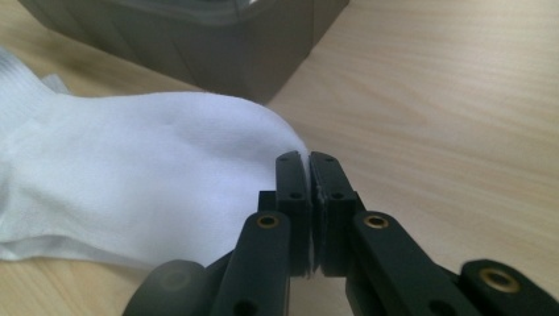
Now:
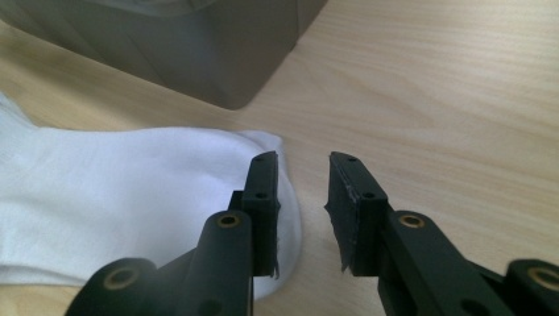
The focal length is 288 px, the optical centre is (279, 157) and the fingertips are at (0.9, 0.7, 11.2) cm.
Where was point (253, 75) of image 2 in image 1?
[274, 78]
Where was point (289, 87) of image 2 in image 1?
[303, 89]
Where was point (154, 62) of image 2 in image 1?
[190, 63]
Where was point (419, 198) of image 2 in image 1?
[415, 182]
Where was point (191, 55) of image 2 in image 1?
[227, 59]
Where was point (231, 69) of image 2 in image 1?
[258, 71]
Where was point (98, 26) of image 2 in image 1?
[144, 32]
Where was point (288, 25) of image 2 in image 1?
[305, 38]
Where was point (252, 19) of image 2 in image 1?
[278, 30]
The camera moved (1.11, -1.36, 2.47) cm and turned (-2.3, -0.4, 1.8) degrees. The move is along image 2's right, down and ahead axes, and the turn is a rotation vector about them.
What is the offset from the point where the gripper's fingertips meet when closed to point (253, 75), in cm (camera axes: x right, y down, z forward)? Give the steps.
In image 1: (274, 78)
Lens distortion: small
Corrected for the turn = (274, 78) rotated by (2.3, 0.4, -1.8) degrees = (273, 66)
Parallax in x = 273 - 253 = 20 px
Pixels from centre = 273 - 279 = -6 px
Depth = (focal length * move right - pixels from centre * move ahead) / parallax = (288 * 1.11 - (-6) * 2.47) / 20 = (319.68 - (-14.82)) / 20 = 334.5 / 20 = 16.7 cm
Right of the camera = (x - centre x) * depth / focal length = (253 - 279) * 16.7 / 288 = -1.5 cm
Down from the camera = (y - centre y) * depth / focal length = (75 - 157) * 16.7 / 288 = -4.8 cm
From the fingertips = (right, down, depth) - fingertips = (-1.5, -4.8, 16.7) - (0.9, 0.7, 11.2) = (-2.4, -5.5, 5.5) cm
Between the fingers? no
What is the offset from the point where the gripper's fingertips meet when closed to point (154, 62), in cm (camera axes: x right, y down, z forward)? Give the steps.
In image 1: (190, 63)
Lens distortion: small
Corrected for the turn = (190, 63) rotated by (2.3, 0.4, -1.8) degrees = (188, 53)
Parallax in x = 188 - 154 = 34 px
Pixels from centre = 188 - 279 = -91 px
Depth = (focal length * move right - pixels from centre * move ahead) / parallax = (288 * 1.11 - (-91) * 2.47) / 34 = (319.68 - (-224.77)) / 34 = 544.45 / 34 = 16.0 cm
Right of the camera = (x - centre x) * depth / focal length = (154 - 279) * 16.0 / 288 = -6.9 cm
Down from the camera = (y - centre y) * depth / focal length = (62 - 157) * 16.0 / 288 = -5.3 cm
From the fingertips = (right, down, depth) - fingertips = (-6.9, -5.3, 16.0) - (0.9, 0.7, 11.2) = (-7.8, -6.0, 4.8) cm
Between the fingers? no
